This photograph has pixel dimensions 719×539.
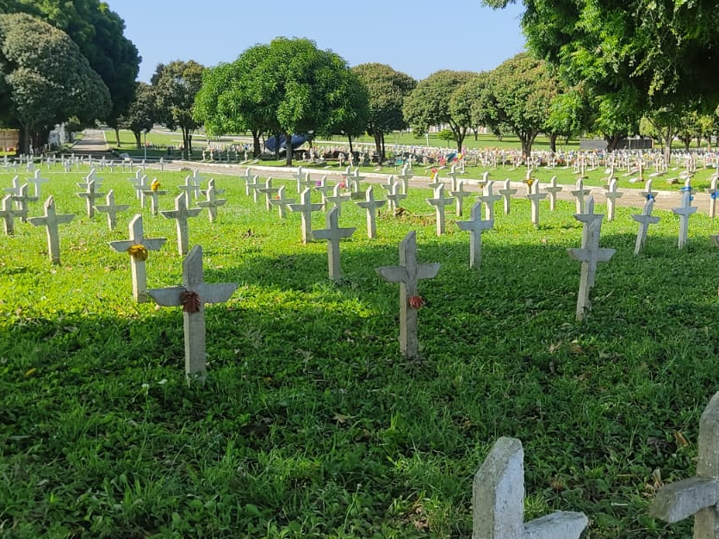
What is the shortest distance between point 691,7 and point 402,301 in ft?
34.1

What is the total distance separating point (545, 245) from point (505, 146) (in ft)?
222

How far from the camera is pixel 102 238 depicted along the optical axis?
14114 mm

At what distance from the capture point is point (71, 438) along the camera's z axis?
523 centimetres

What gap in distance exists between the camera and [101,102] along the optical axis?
53.3m

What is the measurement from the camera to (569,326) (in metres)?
7.94

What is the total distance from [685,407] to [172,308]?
5.17 metres

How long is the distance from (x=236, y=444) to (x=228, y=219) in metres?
12.8

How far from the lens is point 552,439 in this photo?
5184 mm

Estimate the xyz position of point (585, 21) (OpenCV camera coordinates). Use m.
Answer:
(4.76, -5.21, 17.13)

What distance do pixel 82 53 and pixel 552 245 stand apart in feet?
163

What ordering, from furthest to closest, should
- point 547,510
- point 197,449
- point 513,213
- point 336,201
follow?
point 513,213 → point 336,201 → point 197,449 → point 547,510

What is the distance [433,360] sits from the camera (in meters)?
6.93

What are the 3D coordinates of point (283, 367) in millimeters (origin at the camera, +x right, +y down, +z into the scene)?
(-588, 783, 6685)

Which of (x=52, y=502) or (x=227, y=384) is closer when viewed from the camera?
(x=52, y=502)

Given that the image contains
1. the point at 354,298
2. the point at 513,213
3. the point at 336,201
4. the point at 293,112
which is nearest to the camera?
the point at 354,298

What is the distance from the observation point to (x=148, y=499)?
4377 mm

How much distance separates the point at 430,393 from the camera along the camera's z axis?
601cm

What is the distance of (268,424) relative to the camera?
5.52 m

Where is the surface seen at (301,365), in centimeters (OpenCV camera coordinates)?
(-45, 77, 671)

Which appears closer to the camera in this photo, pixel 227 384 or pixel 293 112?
pixel 227 384

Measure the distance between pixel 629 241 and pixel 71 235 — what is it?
9388mm

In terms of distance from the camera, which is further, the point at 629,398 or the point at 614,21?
the point at 614,21
